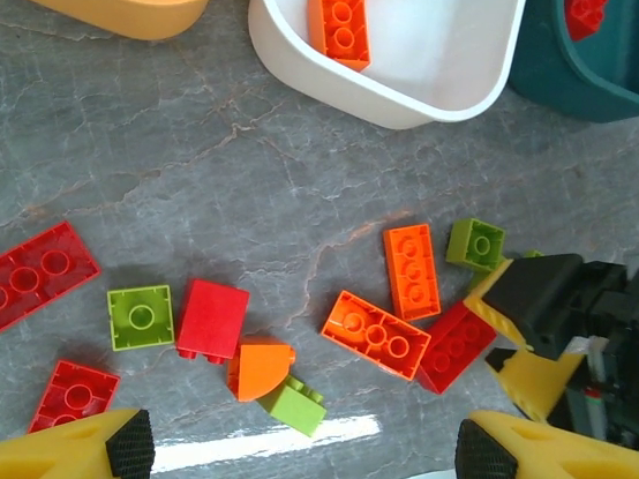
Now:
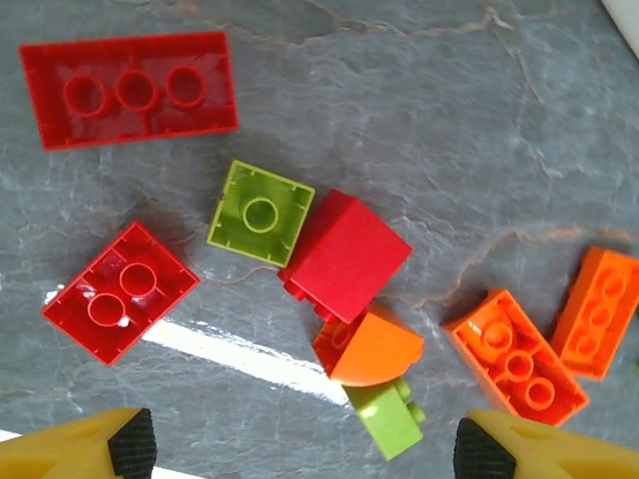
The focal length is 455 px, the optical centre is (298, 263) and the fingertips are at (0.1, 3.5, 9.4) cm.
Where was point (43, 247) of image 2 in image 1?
[4, 408]
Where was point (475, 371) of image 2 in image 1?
[351, 351]
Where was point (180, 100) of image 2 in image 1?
[56, 272]
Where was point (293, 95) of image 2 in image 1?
[132, 232]
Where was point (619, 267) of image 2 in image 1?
[407, 235]
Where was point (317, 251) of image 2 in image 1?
[185, 322]
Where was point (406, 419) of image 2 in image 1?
[308, 403]
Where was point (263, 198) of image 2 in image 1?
[138, 305]
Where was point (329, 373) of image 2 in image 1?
[237, 398]
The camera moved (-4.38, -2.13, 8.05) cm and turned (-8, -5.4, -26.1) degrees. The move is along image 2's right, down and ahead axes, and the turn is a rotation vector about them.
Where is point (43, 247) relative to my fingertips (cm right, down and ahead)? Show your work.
Match in image 1: (4, 408)
Lens distortion: small
Corrected for the turn = (4, 408) rotated by (8, 5.4, 26.1) degrees = (47, 213)
Parallax in y = 213 - 247 = -34 px
Pixels from centre = 213 - 263 = -50 px
Depth = (focal length * move down - pixels from centre * move ahead) / parallax = (455 * (-2.13) - (-50) * 8.05) / (-34) = (-969.15 - (-402.5)) / (-34) = -566.65 / (-34) = 16.7 cm
Right of the camera = (x - centre x) * depth / focal length = (43 - 298) * 16.7 / 455 = -9.4 cm
Down from the camera = (y - centre y) * depth / focal length = (247 - 263) * 16.7 / 455 = -0.6 cm
Offset = (right, down, depth) - fingertips = (-9.4, -0.6, 16.7) - (0.1, 3.5, 9.4) = (-9.5, -4.1, 7.3) cm
Would the fingertips close on that exact spot? no
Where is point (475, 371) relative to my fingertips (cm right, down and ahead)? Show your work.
Match in image 1: (351, 351)
Lens distortion: small
Corrected for the turn = (351, 351) rotated by (8, 5.4, 26.1) degrees = (362, 313)
Parallax in x = 362 - 475 = -113 px
Pixels from centre = 362 - 298 = 64 px
Depth = (focal length * move right - pixels from centre * move ahead) / parallax = (455 * (-4.38) - 64 * 8.05) / (-113) = (-1992.9 - 515.2) / (-113) = -2508.1 / (-113) = 22.2 cm
Right of the camera = (x - centre x) * depth / focal length = (475 - 298) * 22.2 / 455 = 8.6 cm
Down from the camera = (y - centre y) * depth / focal length = (371 - 263) * 22.2 / 455 = 5.3 cm
Offset = (right, down, depth) - fingertips = (8.6, 5.3, 22.2) - (0.1, 3.5, 9.4) = (8.5, 1.8, 12.8) cm
Would the fingertips close on that exact spot? no
